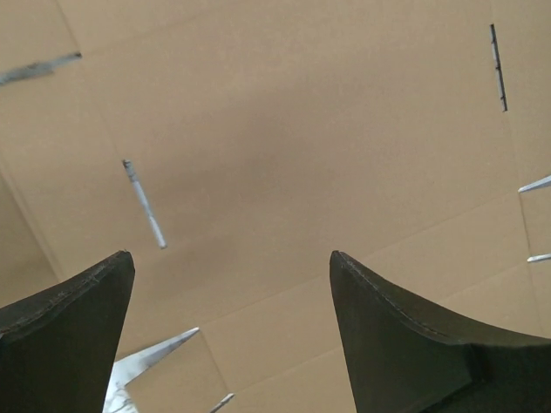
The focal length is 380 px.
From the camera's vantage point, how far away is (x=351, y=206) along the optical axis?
0.265 m

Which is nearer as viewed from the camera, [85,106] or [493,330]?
[493,330]

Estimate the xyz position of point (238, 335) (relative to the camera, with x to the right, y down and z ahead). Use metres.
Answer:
(-0.026, 0.090, 0.260)

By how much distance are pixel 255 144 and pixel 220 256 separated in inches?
3.01

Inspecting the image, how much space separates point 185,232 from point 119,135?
0.071 metres

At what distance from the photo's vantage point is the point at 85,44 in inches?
8.13

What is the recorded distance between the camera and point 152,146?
0.225 m

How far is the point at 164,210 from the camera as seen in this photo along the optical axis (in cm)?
23.3

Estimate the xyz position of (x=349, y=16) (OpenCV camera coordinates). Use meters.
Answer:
(0.046, -0.120, 0.242)

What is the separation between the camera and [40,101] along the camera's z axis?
0.673 feet

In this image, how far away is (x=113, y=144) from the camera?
0.219m

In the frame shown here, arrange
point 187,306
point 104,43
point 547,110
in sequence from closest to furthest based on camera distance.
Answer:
point 104,43
point 187,306
point 547,110

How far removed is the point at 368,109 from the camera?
0.256 m

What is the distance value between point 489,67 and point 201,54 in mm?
199

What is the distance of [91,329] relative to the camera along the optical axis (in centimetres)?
10.4

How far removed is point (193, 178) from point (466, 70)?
0.661 ft

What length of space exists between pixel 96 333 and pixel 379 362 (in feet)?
0.261

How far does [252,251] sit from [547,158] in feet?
0.773

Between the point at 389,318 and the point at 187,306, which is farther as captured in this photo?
the point at 187,306

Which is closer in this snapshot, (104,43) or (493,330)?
(493,330)

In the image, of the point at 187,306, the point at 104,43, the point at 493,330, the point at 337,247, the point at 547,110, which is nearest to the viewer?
the point at 493,330

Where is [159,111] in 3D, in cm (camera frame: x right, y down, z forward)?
(-7.0, -5.7, 22.3)

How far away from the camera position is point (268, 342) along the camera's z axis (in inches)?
10.48
